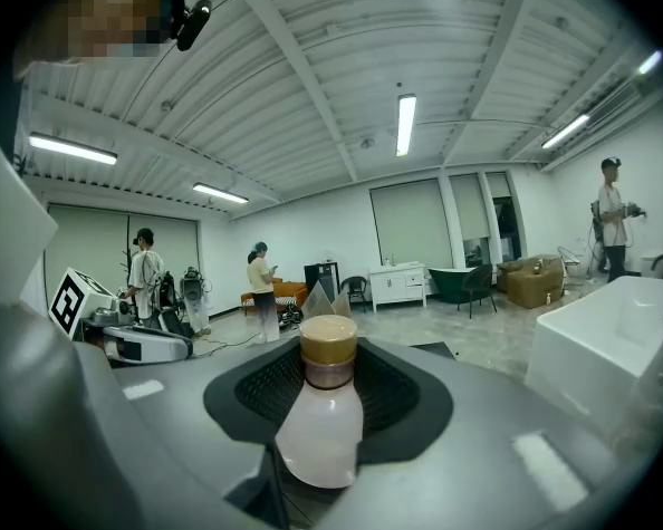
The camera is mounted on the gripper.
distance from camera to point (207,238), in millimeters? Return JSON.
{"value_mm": 3810}
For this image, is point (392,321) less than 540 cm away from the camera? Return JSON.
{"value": true}
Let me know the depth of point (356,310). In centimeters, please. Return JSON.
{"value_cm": 319.5}
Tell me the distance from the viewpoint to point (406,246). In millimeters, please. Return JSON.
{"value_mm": 3331}
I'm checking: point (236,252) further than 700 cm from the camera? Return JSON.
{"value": false}
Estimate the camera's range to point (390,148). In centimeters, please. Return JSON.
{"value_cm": 244.0}
